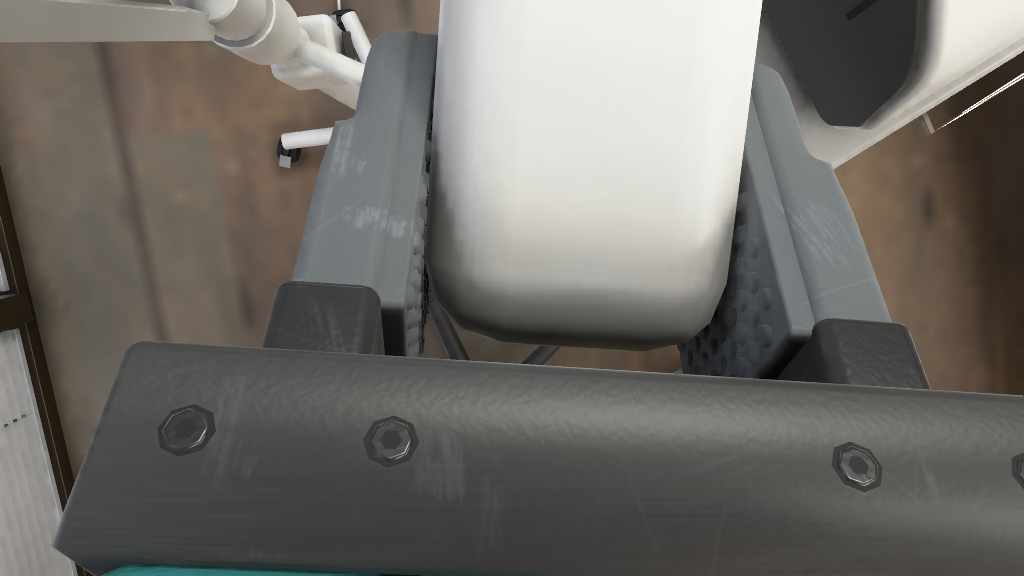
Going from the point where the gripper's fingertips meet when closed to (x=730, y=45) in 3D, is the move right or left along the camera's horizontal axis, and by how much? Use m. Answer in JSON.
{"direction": "right", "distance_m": 0.018}

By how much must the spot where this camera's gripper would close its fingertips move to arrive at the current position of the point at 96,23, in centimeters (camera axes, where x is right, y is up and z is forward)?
(-14.9, 6.1, 11.0)

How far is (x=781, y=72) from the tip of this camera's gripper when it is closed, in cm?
53.9

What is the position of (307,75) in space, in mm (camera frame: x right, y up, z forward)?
(-140, 146, 488)

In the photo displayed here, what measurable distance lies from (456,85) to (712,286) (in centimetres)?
4.3

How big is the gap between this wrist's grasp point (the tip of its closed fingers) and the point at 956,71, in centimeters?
45.3

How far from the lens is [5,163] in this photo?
1.308 metres

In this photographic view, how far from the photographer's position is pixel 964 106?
4.575 feet

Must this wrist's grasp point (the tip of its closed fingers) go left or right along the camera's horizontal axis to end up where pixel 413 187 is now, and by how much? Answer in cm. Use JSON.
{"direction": "left", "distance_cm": 2.2}

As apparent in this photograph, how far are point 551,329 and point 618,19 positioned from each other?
40 millimetres

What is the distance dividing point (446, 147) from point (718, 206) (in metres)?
0.037

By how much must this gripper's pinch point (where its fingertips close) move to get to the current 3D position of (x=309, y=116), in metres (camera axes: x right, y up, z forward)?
(-0.387, 0.292, 1.198)

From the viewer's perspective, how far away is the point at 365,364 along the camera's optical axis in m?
0.068

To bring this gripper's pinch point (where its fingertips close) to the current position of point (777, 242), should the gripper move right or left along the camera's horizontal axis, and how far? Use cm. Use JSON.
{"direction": "right", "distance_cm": 2.5}

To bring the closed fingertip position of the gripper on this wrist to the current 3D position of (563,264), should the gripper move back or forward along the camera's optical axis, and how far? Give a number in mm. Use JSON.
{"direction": "back", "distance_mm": 37}

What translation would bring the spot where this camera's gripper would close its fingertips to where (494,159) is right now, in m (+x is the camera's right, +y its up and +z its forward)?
(-0.012, -0.011, -0.038)

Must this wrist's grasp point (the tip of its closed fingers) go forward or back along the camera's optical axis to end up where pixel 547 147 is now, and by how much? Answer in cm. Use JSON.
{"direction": "back", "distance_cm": 3.9}

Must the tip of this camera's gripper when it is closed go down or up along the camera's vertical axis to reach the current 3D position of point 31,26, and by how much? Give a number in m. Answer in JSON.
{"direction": "up", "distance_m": 0.048}

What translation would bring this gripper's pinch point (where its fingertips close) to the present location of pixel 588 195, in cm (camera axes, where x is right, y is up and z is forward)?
(0.0, -1.6, -3.8)

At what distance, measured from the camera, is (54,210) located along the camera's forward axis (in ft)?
4.349
